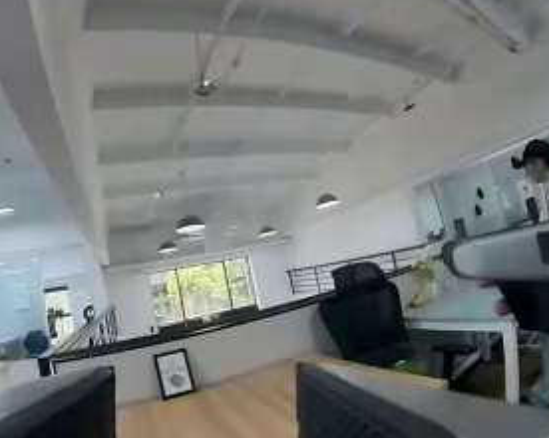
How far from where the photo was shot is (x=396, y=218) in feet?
21.61

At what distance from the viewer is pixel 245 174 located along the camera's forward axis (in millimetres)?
6588

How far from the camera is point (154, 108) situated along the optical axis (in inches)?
148.93

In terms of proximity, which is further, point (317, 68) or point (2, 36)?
point (317, 68)

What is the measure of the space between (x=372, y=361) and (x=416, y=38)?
441.8 cm

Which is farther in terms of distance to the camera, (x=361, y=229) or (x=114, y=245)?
(x=361, y=229)

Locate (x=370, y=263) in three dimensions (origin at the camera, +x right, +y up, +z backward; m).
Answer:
(0.567, -0.258, -1.751)

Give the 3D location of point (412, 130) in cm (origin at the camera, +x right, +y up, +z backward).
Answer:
(288.0, 180.9, -601.8)

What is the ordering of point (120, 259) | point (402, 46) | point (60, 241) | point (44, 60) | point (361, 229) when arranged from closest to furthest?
point (44, 60) → point (402, 46) → point (60, 241) → point (120, 259) → point (361, 229)

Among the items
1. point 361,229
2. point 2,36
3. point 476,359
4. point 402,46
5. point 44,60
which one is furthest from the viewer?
point 361,229

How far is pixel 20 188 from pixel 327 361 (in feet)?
19.63

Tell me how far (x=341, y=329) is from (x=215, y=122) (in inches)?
166.23

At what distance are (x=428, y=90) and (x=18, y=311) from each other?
883.4cm

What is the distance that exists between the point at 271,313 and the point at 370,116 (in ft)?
19.07

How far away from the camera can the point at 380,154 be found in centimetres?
658.5

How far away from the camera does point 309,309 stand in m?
1.64

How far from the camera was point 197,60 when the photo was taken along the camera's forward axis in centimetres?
342.3

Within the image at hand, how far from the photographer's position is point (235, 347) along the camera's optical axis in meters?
1.38

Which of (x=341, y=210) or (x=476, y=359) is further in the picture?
(x=341, y=210)

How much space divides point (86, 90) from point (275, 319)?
3.44 metres

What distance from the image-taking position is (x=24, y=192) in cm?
453.1

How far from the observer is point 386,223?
6622 mm

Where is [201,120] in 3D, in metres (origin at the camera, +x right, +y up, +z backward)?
(-1.153, 1.631, -4.692)
